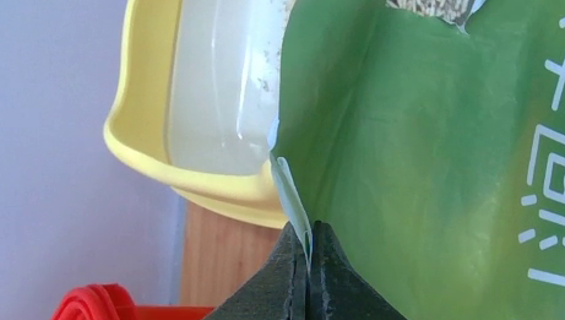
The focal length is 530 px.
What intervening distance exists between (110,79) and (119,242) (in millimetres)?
180

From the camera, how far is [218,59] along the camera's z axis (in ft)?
1.815

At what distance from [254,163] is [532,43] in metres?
0.391

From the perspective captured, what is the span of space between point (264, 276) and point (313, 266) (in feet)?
0.039

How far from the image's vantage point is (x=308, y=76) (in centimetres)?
14.2

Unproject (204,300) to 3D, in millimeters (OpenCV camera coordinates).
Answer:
(-86, 156, 589)

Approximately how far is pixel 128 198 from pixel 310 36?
50.2 cm

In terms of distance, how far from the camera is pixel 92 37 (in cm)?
56.8

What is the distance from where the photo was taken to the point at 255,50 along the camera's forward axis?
559 millimetres

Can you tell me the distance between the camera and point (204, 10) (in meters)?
0.539

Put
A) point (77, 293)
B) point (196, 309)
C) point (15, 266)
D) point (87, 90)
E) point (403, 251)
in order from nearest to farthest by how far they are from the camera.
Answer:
point (403, 251) < point (77, 293) < point (196, 309) < point (15, 266) < point (87, 90)

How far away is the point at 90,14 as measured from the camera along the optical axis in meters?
0.566

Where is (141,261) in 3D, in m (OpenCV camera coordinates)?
(-0.162, 0.118, 0.622)

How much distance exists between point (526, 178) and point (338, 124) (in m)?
0.065

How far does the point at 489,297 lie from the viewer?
0.516ft

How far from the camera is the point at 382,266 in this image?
0.148m

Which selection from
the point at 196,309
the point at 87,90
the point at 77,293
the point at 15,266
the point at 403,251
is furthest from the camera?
the point at 87,90

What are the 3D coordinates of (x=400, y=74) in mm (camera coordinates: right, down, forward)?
(36, -26, 159)

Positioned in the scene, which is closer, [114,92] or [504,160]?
[504,160]

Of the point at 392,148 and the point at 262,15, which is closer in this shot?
the point at 392,148

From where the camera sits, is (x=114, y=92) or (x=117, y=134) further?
(x=114, y=92)

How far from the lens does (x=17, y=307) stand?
52.2 centimetres

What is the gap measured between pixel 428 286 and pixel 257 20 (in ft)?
1.484
